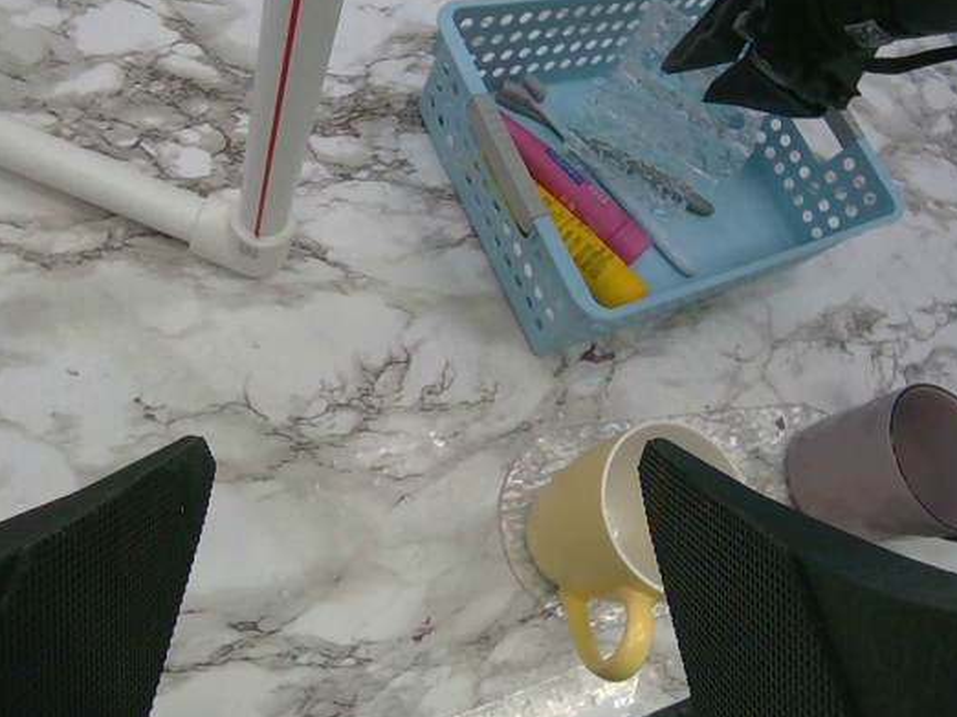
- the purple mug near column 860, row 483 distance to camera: 0.423m
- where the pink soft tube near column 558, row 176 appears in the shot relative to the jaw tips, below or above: above
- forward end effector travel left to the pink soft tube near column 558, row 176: 0.312m
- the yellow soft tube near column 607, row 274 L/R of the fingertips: right
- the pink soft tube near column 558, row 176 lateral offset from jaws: 0.073m to the right
